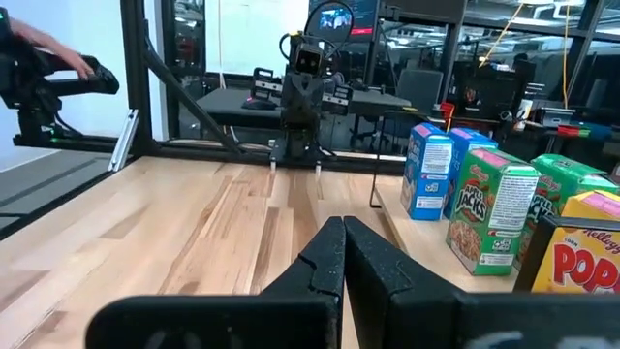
If I'm looking through this camera, how far away is the point at 229,269 (meters)? Roughly is fine. Number only. 0.38
If I'm looking through this camera, how far away is the point at 588,280 (meters)? Roughly is fine. Number only. 0.23
If I'm looking through this camera, how far away is the point at 575,245 (meters)? Roughly is fine. Number only. 0.24
If I'm looking through this camera, how far away is the point at 271,149 (meters)? Roughly is fine. Number only. 0.82
If I'm looking through this camera, how far away is the point at 501,111 (meters)? Roughly is fine. Number only. 2.37
If I'm looking through this camera, how far away is the point at 575,215 (meters)? Roughly is fine. Number only. 0.24
how far the point at 501,111 from the point at 588,280
In meters, please. Roughly is fine. Number only. 2.53
